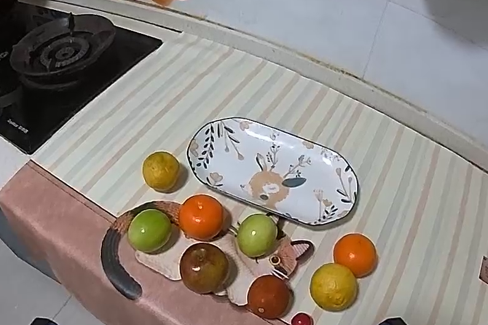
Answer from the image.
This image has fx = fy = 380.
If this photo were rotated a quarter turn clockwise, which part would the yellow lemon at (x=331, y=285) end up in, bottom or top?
bottom
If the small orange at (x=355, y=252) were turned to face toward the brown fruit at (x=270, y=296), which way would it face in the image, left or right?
left
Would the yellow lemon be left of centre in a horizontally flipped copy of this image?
yes
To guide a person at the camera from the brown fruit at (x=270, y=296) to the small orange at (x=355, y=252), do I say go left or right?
right
